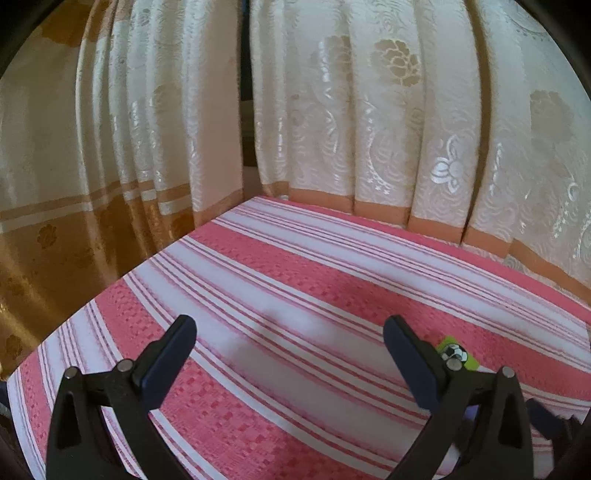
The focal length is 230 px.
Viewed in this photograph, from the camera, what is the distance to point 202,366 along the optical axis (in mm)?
157

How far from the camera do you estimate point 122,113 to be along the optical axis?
0.47m

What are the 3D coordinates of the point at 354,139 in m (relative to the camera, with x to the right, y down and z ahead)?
(0.098, -0.171, 0.299)

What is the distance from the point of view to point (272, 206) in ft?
1.33

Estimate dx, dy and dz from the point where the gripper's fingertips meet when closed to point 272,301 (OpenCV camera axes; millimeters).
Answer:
(-16, 13, 88)

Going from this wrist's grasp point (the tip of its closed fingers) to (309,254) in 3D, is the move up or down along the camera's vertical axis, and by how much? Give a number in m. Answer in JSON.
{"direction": "up", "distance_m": 0.033}

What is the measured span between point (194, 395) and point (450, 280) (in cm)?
29.8

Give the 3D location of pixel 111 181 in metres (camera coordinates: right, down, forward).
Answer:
(-0.671, -0.269, 0.628)

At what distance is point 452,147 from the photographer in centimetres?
21.5

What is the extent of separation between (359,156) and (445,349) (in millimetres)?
286

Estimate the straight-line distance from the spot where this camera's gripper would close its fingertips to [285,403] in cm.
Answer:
7.1

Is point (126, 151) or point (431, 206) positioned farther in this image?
point (126, 151)

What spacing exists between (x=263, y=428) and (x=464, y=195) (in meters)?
0.36

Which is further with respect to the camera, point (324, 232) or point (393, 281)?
point (324, 232)

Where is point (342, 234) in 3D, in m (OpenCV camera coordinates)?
(0.078, -0.026, 0.318)

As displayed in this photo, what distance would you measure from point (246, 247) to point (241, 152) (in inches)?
8.17

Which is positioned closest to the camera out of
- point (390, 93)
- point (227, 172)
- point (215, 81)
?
point (390, 93)

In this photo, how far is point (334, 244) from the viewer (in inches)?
11.70

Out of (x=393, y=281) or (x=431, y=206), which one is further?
(x=431, y=206)

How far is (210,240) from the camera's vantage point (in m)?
0.31

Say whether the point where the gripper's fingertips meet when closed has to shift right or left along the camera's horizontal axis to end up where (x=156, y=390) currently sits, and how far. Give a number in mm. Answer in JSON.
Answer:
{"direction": "left", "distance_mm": 48}

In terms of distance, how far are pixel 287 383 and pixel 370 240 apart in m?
0.23

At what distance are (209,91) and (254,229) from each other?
9.05 inches

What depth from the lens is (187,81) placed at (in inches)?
9.09

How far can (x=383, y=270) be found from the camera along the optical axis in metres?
0.25

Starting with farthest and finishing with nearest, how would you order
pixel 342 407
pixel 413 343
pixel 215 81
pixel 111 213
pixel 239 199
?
pixel 111 213 > pixel 239 199 > pixel 215 81 > pixel 342 407 > pixel 413 343

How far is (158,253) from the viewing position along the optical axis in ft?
0.95
